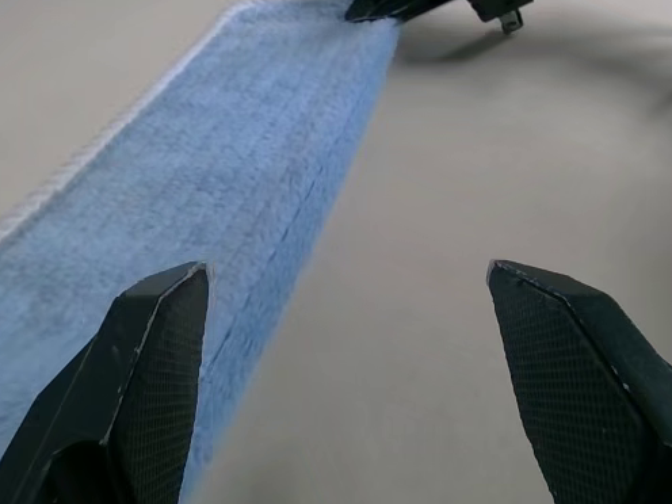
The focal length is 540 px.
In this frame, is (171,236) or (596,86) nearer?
(171,236)

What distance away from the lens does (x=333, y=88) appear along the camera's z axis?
26.6 centimetres

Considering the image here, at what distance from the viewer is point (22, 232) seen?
0.202 m

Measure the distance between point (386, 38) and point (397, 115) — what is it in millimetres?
69

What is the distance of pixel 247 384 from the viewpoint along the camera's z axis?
16.0 centimetres

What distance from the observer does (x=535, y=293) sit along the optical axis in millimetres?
87

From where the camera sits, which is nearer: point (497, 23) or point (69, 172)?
point (69, 172)

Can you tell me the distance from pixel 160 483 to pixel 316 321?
10.7 cm

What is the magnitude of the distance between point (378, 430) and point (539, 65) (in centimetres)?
22.0

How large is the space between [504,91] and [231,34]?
0.538 feet

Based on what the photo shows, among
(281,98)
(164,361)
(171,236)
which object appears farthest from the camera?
(281,98)

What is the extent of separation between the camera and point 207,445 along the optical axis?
0.481 ft

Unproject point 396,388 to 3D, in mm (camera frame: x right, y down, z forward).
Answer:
(17, 40, 159)

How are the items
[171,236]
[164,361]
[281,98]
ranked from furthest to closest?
[281,98] > [171,236] > [164,361]

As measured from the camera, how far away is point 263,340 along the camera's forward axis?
17.1 centimetres

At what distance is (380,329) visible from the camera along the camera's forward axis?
17.4 cm

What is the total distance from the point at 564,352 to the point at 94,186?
0.201m

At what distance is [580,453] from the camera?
7.5cm

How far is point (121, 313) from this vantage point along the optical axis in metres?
0.074

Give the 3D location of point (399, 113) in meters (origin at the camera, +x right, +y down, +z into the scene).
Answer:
(0.030, -0.067, 0.258)

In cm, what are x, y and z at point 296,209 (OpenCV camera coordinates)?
(-1.6, -1.7, 20.8)

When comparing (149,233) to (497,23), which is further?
(497,23)

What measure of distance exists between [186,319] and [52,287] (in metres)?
0.119
